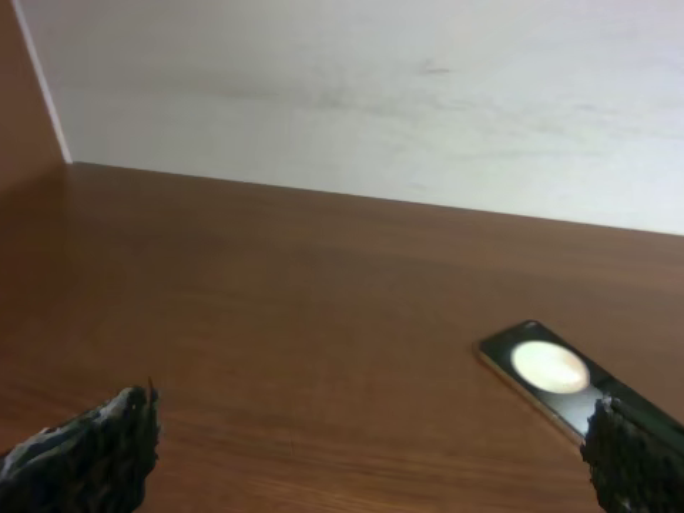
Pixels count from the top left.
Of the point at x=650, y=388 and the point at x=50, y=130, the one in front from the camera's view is the point at x=650, y=388.
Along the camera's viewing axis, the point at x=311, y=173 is 635 millimeters out.
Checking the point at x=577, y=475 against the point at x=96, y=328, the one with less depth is the point at x=577, y=475.
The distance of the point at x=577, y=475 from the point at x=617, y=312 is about 202 millimeters.
